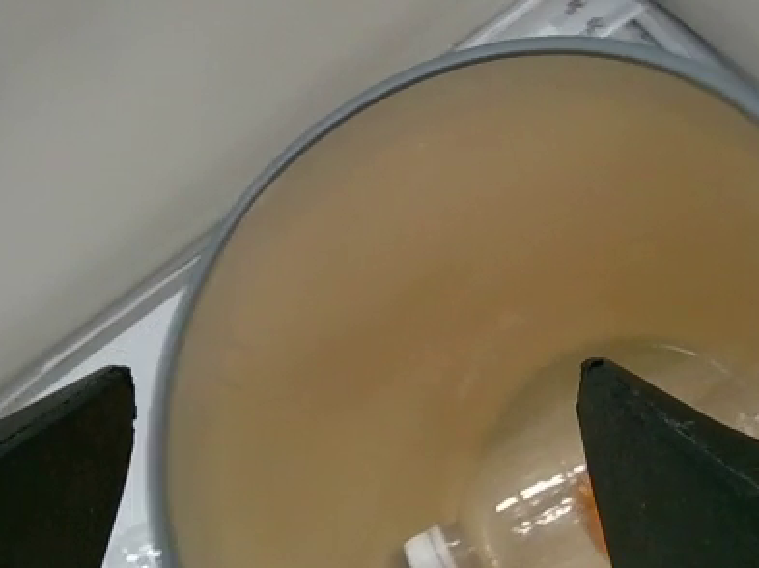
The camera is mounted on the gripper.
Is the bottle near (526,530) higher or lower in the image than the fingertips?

The bottle near (526,530) is lower in the image.

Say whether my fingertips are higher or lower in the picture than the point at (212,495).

In the picture, the fingertips appear higher than the point at (212,495).

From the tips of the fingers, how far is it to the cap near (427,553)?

Around 11 inches, I'd say.

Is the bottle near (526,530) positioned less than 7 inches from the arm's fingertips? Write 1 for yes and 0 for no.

0

